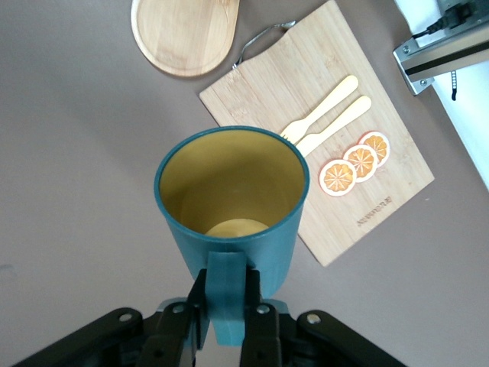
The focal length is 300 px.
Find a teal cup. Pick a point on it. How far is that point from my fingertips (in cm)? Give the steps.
Where the fingertips would meet: pixel (228, 298), depth ≈ 16.4 cm
Teal cup: pixel (231, 186), depth ≈ 21.6 cm
Forward = object depth − fingertip depth = 21.6 − 16.4 = 5.2 cm
Right of the fingertips ≈ -0.1 cm
Down from the fingertips ≈ -6.2 cm
Total distance = √(forward² + right² + down²) = √(5.2² + (-0.1)² + (-6.2)²) = 8.1 cm
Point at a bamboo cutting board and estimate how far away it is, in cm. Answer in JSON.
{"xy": [279, 86], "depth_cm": 42.5}
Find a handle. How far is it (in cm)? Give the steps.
Location: (226, 267)
Opposite edges: (206, 298), (244, 299)
Apparent size = √((244 − 206)² + (299 − 298)²) = 38 px
Physical size ≈ 1.7 cm
Depth = focal length × physical size / apparent size = 300 × 1.7 / 38 = 13.4 cm
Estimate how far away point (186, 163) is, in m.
0.183
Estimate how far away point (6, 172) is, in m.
0.392
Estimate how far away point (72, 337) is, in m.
0.099
